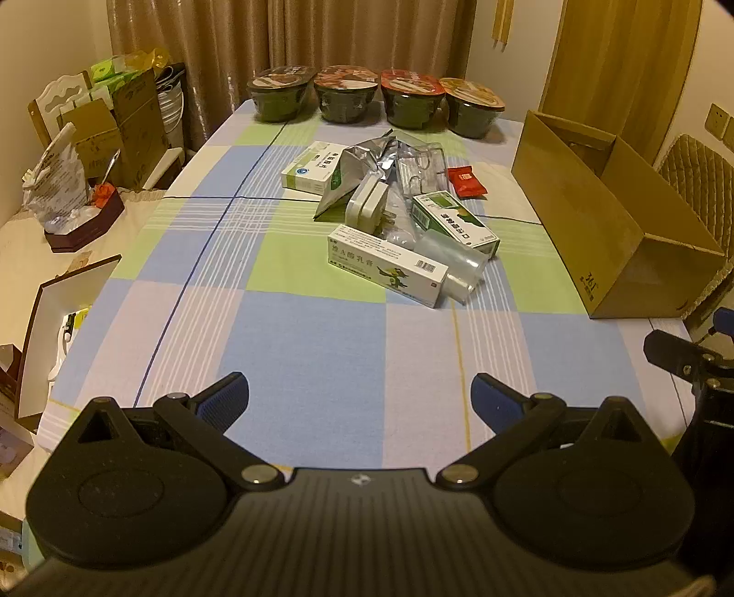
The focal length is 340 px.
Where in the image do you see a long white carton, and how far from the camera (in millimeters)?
(388, 271), 346 mm
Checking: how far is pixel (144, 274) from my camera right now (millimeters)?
348 mm.
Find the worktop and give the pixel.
(302, 340)
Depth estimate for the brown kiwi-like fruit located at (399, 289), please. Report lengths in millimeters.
I'd need a view that shows the brown kiwi-like fruit, and this one doesn't.
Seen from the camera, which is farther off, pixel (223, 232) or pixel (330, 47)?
Pixel (330, 47).
